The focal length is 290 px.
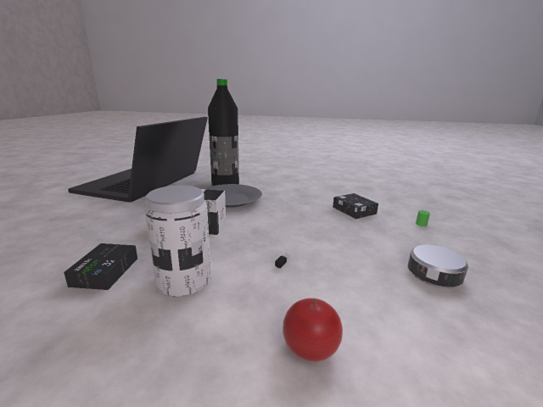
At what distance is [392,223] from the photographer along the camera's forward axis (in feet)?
2.26

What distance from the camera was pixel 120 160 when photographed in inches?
47.41

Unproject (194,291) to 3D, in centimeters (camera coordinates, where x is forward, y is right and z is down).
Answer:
(42.8, -11.2, 12.8)

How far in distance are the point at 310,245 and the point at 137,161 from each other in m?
0.47

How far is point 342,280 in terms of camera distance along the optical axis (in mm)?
476

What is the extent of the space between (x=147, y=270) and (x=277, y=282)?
21.8 cm

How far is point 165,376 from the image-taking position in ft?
1.02

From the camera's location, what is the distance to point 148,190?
823 millimetres

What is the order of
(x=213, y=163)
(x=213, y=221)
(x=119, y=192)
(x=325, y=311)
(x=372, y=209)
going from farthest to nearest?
(x=213, y=163) > (x=119, y=192) > (x=372, y=209) > (x=213, y=221) > (x=325, y=311)

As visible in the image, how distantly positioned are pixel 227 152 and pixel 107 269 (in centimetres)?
51.1

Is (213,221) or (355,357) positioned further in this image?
(213,221)

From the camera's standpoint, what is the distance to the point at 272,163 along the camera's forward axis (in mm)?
1228

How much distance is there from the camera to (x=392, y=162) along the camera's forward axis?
4.258 ft

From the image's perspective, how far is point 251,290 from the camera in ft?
1.47

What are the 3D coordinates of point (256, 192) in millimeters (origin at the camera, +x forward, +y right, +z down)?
(822, -42, -30)

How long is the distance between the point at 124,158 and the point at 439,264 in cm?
120.8

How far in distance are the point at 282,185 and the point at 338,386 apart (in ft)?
2.26

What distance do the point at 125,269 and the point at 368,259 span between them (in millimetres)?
423

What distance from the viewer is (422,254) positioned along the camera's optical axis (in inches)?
19.27

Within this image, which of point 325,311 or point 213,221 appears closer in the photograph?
point 325,311

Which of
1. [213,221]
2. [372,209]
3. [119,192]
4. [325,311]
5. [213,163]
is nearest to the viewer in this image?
[325,311]

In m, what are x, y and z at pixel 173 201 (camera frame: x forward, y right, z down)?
(0.380, -0.127, -0.003)

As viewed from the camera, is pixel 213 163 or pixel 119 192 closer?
pixel 119 192
